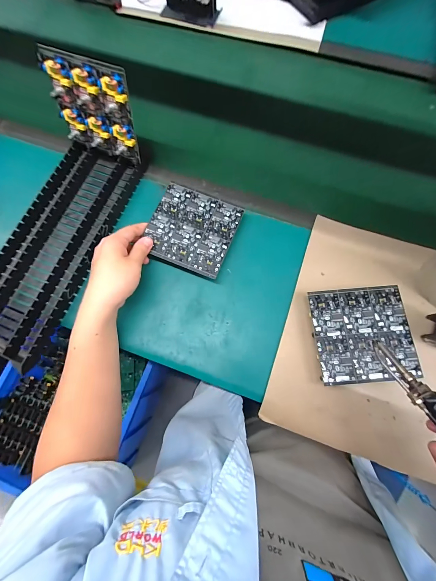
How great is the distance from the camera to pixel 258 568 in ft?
0.60

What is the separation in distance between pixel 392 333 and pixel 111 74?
54.3 cm

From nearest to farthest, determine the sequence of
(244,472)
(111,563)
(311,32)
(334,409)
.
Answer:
(111,563) < (244,472) < (334,409) < (311,32)

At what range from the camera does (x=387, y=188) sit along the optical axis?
0.49 meters

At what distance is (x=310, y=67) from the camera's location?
0.56 metres

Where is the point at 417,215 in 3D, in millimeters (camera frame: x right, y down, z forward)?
(357, -134, 458)

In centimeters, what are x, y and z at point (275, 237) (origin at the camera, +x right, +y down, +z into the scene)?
(10.1, -9.4, 45.2)

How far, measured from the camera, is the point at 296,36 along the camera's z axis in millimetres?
581

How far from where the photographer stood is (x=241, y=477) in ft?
0.85

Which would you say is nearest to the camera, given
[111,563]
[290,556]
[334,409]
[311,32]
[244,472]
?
[111,563]

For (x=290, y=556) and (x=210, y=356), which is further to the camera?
(x=210, y=356)

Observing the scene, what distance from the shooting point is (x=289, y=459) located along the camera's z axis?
340 mm

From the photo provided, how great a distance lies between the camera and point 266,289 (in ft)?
1.41

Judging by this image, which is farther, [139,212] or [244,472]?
[139,212]

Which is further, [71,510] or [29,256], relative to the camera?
[29,256]

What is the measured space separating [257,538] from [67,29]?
928mm

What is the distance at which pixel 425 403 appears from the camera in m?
0.27

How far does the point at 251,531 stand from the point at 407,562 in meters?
0.16

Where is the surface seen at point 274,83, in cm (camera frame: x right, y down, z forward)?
(11.9, -43.7, 54.1)

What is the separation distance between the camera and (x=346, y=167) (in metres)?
0.54

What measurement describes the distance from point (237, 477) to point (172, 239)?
332mm

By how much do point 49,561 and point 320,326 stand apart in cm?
36.3

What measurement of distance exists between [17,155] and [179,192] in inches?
16.73
